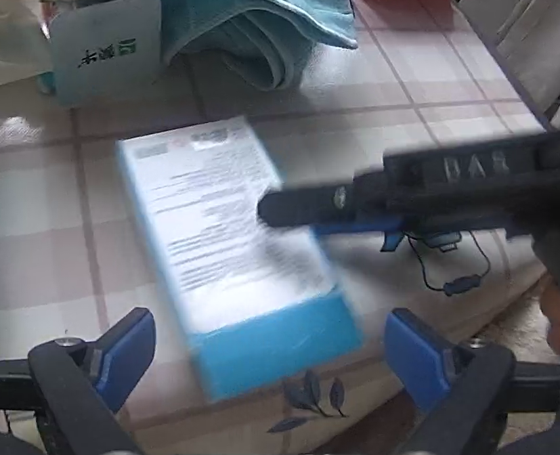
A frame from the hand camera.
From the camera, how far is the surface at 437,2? I'd estimate 0.407m.
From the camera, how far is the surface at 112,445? I'd estimate 0.066m.
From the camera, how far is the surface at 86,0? I'd estimate 0.220m.
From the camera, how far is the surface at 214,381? I'd estimate 0.199m.
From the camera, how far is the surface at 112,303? I'd estimate 0.214m.
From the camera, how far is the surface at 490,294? I'd estimate 0.270m.
